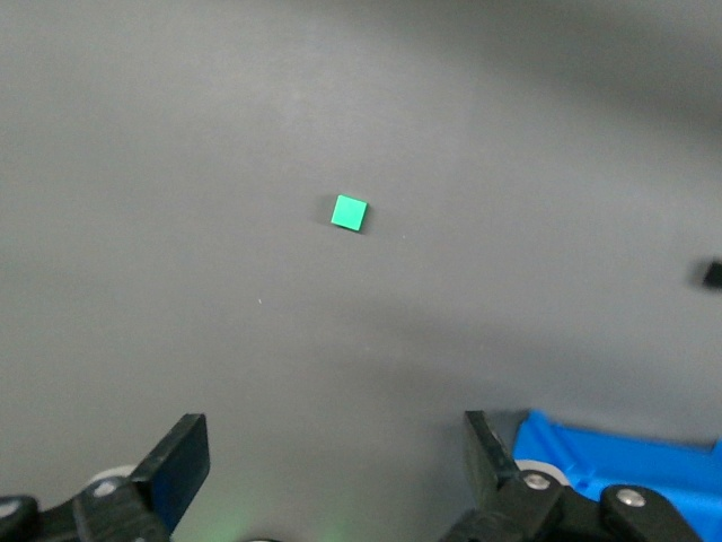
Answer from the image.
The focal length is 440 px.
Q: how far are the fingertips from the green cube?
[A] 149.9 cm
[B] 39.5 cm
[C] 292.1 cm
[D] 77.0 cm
B
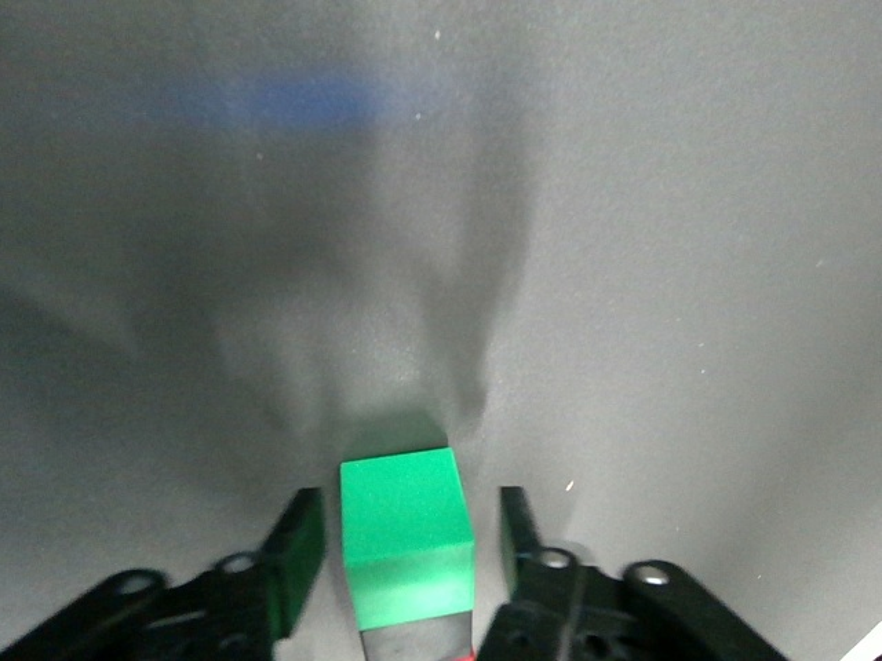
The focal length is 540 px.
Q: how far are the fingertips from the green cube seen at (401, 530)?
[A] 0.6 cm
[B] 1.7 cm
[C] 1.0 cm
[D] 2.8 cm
D
